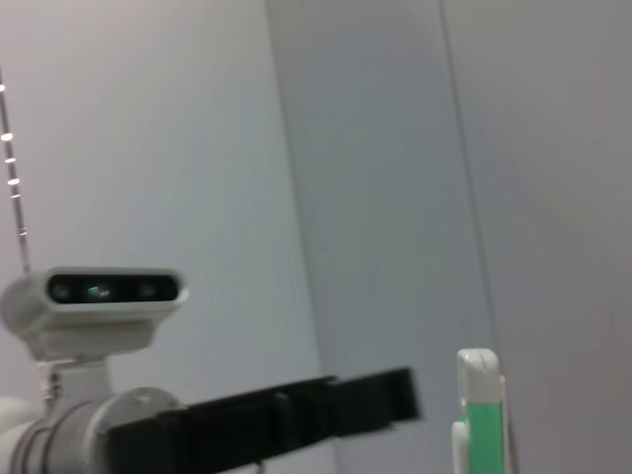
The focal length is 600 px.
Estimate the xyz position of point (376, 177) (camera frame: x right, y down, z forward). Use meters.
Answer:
(0.061, -0.069, 0.670)

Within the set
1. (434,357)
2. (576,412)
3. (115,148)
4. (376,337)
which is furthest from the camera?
(115,148)

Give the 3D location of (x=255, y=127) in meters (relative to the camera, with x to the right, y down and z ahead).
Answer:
(-0.101, -0.166, 0.895)

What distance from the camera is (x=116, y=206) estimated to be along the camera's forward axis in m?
0.79

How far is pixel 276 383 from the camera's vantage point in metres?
0.87

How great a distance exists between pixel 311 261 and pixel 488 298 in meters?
0.38

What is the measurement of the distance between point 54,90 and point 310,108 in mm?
328

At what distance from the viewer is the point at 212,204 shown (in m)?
0.85

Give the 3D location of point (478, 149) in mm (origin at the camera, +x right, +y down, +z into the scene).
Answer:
(134, -77, 515)

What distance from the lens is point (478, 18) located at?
498mm

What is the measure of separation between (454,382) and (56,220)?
521 millimetres

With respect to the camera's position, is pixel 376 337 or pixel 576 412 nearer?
pixel 576 412

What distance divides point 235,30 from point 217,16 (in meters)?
0.03

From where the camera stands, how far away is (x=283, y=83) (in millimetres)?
872

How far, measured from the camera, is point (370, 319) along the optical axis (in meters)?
0.73

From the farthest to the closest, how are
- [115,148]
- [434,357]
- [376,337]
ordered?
[115,148] → [376,337] → [434,357]

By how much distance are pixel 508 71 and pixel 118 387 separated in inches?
23.80

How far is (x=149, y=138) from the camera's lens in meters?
0.82

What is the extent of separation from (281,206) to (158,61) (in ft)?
0.88

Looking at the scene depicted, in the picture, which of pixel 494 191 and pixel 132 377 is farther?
pixel 132 377

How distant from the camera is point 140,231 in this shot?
0.80 meters

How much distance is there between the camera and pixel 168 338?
810 mm
